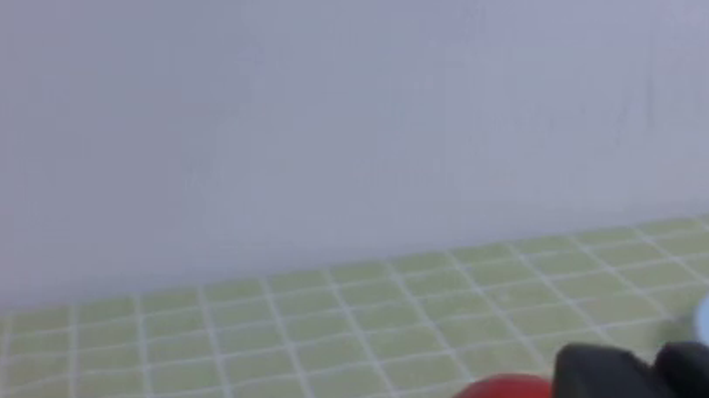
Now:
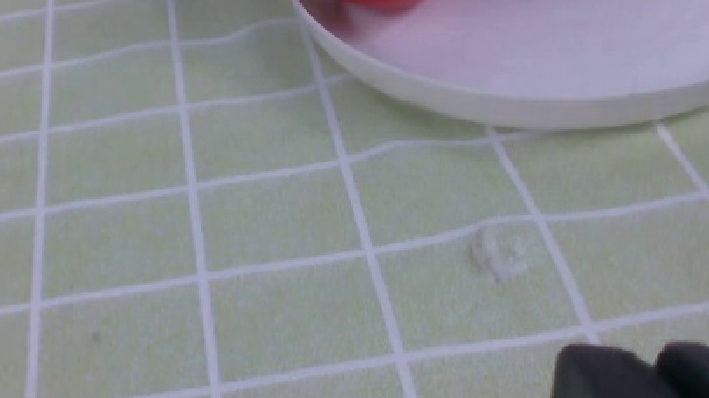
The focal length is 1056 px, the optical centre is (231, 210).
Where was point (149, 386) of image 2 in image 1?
out of view
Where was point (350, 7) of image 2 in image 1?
out of view
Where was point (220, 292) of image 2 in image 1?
out of view
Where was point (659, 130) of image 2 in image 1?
out of view
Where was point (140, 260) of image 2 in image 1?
out of view
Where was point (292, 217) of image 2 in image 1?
out of view
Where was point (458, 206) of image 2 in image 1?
out of view
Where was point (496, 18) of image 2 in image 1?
out of view
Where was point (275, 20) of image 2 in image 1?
out of view
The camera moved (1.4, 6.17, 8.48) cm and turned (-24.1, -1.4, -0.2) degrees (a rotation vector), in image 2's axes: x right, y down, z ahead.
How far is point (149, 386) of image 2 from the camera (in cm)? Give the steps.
Match in image 1: out of view, so can't triangulate
Depth ~ 27.9 cm
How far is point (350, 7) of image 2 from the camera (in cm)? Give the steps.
Match in image 1: out of view, so can't triangulate
Depth ~ 38.8 cm
